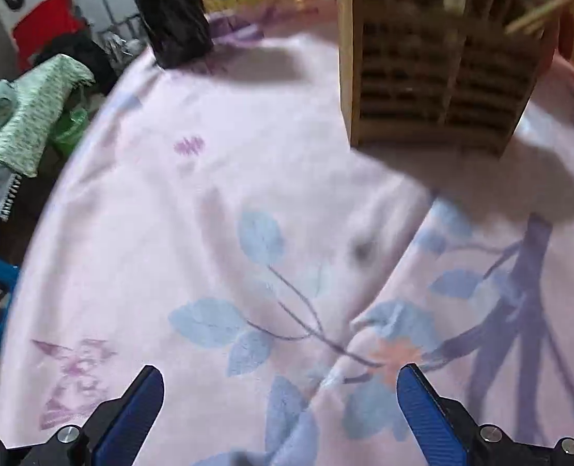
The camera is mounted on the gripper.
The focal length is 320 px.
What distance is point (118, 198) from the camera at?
Looking through the camera, point (118, 198) is about 9 inches away.
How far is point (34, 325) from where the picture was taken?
The range from the camera to point (34, 325) is 6 inches.
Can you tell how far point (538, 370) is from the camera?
Point (538, 370) lies at roughly 5 inches from the camera.
